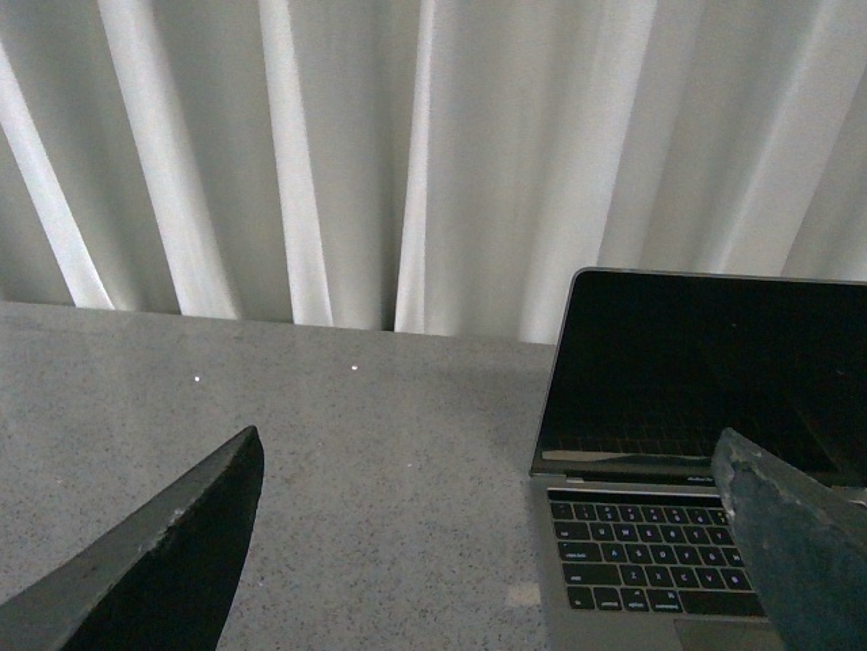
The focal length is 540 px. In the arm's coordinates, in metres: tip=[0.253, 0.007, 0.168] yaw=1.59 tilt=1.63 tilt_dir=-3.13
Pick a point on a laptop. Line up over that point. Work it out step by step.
Laptop: at (650, 544)
Where the gripper would land: below the image
Offset right in the image ≈ 0.169 m
Offset up in the image ≈ 0.217 m
Image right, in the arm's axes = (cos(yaw), sin(yaw)) = (cos(1.59), sin(1.59)) = (-0.019, 1.000)
Image up, in the arm's axes = (-sin(yaw), cos(yaw)) = (-1.000, -0.019)
Move = offset right · image right + offset up · image up = 0.169 · (-0.019, 1.000) + 0.217 · (-1.000, -0.019) = (-0.220, 0.165) m
Target = tip + move = (0.253, 0.007) + (-0.220, 0.165) = (0.033, 0.172) m
Distance to move = √((-0.220)² + 0.165²) = 0.275 m
Already lined up (within 0.02 m)? 0.275 ≥ 0.02, so no
